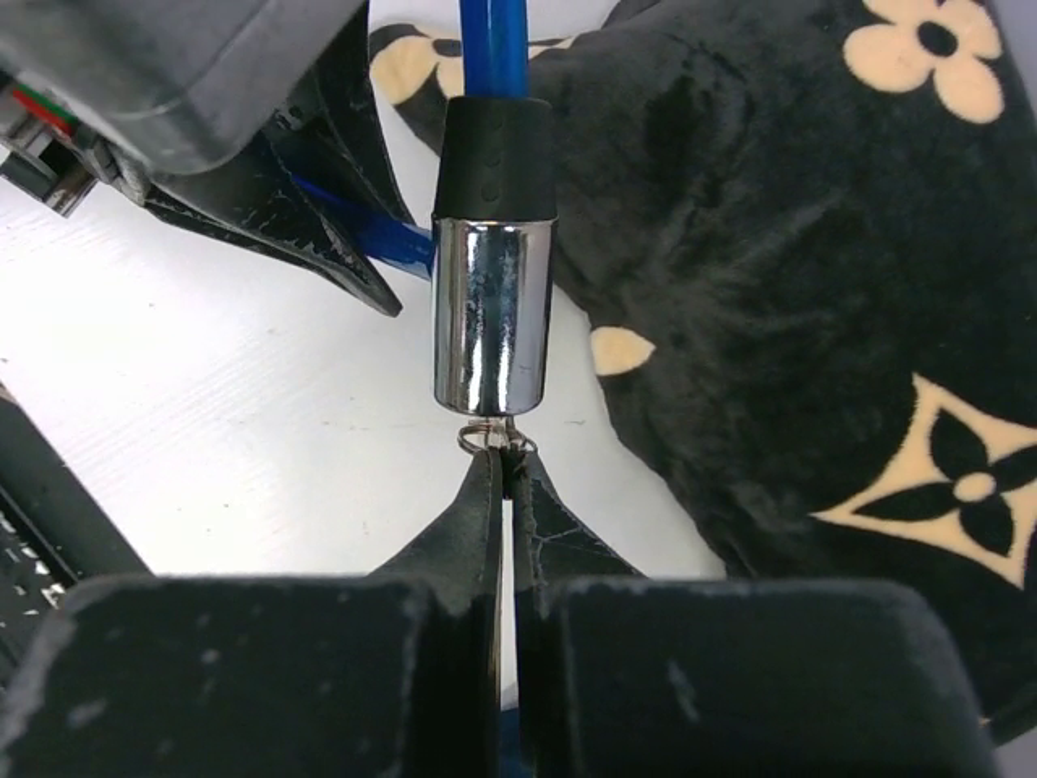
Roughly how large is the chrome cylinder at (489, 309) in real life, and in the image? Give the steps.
Physical span ≈ 3.9 cm
Edges: (485, 416), (494, 222)
Apparent span = √((494 - 485)² + (416 - 222)²) = 194 px
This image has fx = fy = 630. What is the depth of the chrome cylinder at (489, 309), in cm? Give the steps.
Depth = focal length × physical span / apparent span = 630 × 3.9 / 194 = 12.7 cm
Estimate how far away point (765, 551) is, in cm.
42.6
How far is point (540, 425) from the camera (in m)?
0.491
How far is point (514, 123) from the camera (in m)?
0.110
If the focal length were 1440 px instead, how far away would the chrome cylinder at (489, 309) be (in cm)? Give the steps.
Depth = focal length × physical span / apparent span = 1440 × 3.9 / 194 = 28.9 cm
